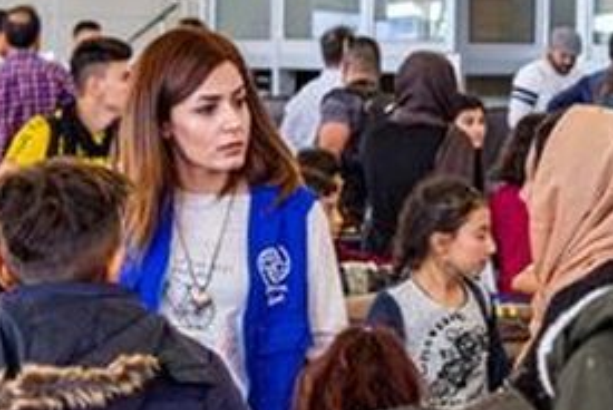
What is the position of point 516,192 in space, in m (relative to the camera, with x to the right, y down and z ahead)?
(0.62, -0.04, 6.41)

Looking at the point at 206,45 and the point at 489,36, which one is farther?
the point at 489,36

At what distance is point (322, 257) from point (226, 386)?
3.05 feet

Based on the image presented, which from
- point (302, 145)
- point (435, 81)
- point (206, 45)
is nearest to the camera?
point (206, 45)

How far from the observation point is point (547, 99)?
12203mm

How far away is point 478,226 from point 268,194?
4.43 feet

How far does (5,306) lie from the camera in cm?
276

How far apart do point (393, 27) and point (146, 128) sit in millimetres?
11920

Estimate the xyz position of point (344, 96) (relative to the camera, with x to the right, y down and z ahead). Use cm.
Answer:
(16, -47, 927)

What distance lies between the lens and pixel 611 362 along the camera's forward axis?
5.77 ft

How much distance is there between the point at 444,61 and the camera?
7697 mm

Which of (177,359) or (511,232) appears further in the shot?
(511,232)

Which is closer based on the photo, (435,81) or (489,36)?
(435,81)

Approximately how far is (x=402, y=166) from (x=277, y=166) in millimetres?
3888

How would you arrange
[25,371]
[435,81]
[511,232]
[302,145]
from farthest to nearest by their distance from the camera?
1. [302,145]
2. [435,81]
3. [511,232]
4. [25,371]

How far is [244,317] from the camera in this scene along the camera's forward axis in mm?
3660

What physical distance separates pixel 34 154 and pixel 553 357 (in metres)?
4.69

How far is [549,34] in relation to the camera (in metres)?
14.2

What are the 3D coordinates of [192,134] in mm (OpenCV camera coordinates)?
(-193, -119, 3634)

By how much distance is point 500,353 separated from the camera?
16.2ft

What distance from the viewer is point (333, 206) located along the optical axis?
7164 mm

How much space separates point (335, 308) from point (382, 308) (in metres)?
1.10

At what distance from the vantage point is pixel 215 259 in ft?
12.0
